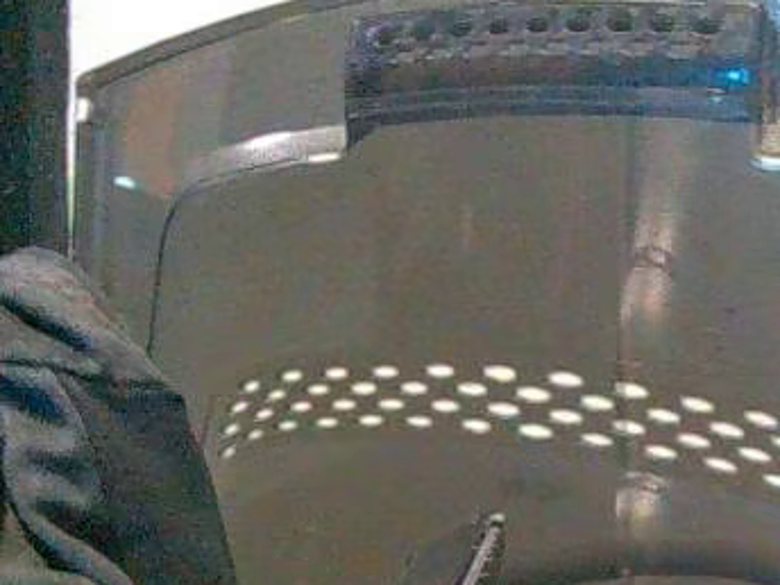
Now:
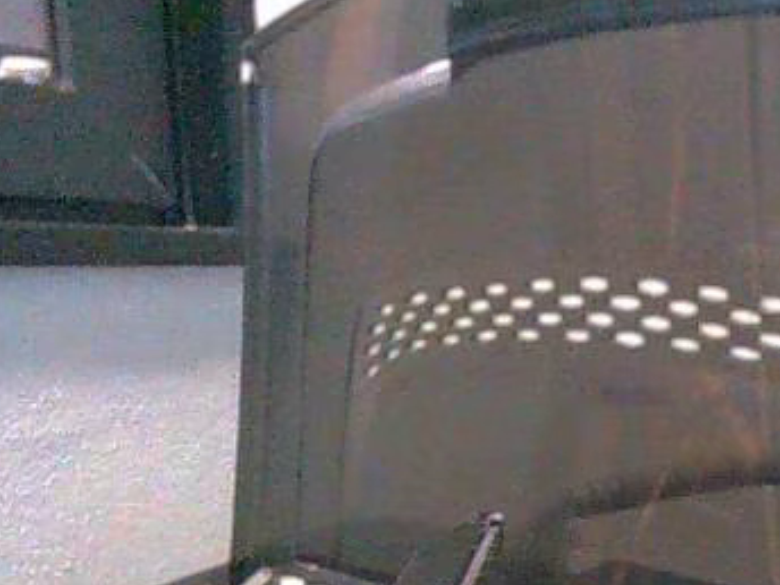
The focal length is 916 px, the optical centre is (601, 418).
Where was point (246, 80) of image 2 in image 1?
[80, 118]
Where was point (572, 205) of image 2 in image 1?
[478, 288]
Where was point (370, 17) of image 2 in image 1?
[251, 69]
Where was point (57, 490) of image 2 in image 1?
out of view
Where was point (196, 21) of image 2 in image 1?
out of view
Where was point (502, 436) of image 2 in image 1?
[384, 528]
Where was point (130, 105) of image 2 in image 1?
out of view
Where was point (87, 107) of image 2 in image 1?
out of view
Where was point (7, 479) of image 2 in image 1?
out of view
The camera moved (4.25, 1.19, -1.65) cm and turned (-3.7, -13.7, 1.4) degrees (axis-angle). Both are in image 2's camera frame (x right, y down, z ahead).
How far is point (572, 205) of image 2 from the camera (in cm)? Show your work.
In image 1: (478, 288)
Lens distortion: small
Without the rotation = (478, 288) rotated by (3.7, 13.7, -1.4) degrees = (694, 228)
Shift in x = 694 − 572 = 122 px
Pixels from centre = 694 − 601 = 93 px
Depth = (focal length × move right − pixels from centre × move ahead) / shift = (916 × 4.25 − 93 × (-1.65)) / 122 = (3893 − (-153.45)) / 122 = 4046.45 / 122 = 33.2 cm
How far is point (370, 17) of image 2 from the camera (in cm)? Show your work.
In image 1: (251, 69)
Lens distortion: small
Without the rotation = (251, 69) rotated by (3.7, 13.7, -1.4) degrees = (471, 29)
Shift in x = 471 − 370 = 101 px
Pixels from centre = 471 − 601 = -130 px
Depth = (focal length × move right − pixels from centre × move ahead) / shift = (916 × 4.25 − (-130) × (-1.65)) / 101 = (3893 − 214.5) / 101 = 3678.5 / 101 = 36.4 cm
